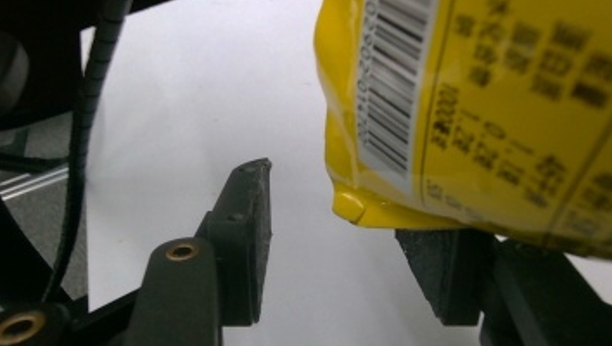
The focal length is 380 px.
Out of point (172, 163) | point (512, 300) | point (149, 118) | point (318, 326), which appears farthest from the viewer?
point (149, 118)

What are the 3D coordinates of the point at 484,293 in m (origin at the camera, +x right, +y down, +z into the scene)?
(0.035, 0.024, 0.074)

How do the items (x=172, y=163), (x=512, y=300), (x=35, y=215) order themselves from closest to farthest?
1. (x=512, y=300)
2. (x=172, y=163)
3. (x=35, y=215)

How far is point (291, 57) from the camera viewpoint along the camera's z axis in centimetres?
28.7

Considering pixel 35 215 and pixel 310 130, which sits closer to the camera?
pixel 310 130

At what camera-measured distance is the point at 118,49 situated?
325mm

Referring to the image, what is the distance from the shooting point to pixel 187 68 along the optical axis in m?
0.297

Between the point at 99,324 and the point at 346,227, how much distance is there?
0.144m

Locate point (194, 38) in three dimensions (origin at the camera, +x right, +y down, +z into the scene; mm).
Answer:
(-95, -115, 320)

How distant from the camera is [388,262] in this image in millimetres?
181

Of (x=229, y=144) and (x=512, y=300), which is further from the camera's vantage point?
(x=229, y=144)

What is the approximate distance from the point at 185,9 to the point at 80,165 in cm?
18.6

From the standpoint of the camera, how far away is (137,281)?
0.193 meters

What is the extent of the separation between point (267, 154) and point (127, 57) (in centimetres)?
17.5

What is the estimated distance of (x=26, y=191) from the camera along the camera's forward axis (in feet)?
3.718

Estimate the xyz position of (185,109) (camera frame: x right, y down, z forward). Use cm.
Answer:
(-8.6, -4.5, 26.8)

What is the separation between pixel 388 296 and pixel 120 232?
0.494ft

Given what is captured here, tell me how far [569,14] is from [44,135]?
4.989 feet

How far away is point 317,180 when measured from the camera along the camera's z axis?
21.6cm

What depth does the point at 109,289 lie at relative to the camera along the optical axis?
19.3 centimetres

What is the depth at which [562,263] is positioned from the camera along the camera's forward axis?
2.62 inches

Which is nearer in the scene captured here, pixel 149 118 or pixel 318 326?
pixel 318 326

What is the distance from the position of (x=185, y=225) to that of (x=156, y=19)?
23.1 centimetres
